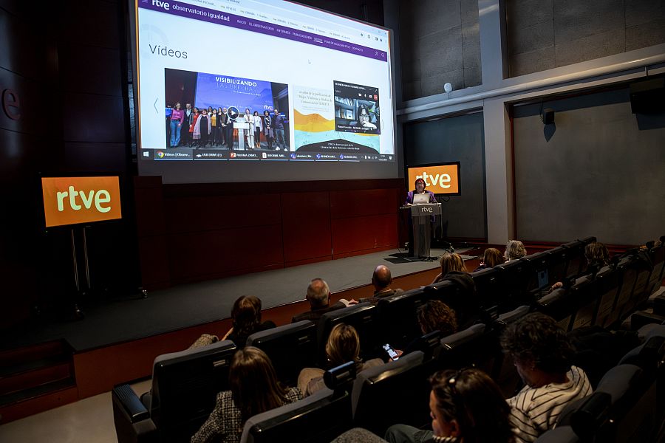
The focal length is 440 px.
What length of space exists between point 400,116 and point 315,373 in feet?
24.5

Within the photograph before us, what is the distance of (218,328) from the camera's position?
3920 mm

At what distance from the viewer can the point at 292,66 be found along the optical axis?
245 inches

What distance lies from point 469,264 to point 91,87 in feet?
18.0

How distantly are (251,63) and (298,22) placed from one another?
106 cm

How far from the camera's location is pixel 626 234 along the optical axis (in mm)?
6316

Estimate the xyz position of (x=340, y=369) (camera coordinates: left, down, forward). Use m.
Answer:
(-0.03, 0.45, 1.33)

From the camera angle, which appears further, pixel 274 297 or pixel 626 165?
pixel 626 165

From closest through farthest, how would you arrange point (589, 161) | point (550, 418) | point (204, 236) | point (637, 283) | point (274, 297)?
point (550, 418) → point (637, 283) → point (274, 297) → point (204, 236) → point (589, 161)

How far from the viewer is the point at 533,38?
701 cm

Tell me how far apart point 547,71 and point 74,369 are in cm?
709

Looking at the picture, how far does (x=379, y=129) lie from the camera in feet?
24.2

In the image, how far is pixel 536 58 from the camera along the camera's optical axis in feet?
23.0

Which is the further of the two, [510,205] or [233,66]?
[510,205]

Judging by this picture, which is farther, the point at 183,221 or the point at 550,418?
the point at 183,221

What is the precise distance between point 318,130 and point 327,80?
0.77 metres

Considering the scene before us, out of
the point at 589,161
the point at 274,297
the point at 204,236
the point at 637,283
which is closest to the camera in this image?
the point at 637,283

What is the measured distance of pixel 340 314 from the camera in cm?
238

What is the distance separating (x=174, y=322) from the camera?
3848mm

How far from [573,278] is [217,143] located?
4.21 metres

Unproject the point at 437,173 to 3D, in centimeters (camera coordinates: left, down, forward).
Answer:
(-176, -80, 744)

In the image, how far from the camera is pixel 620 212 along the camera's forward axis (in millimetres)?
6367

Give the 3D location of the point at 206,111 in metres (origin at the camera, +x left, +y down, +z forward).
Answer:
(1.55, -1.36, 5.45)
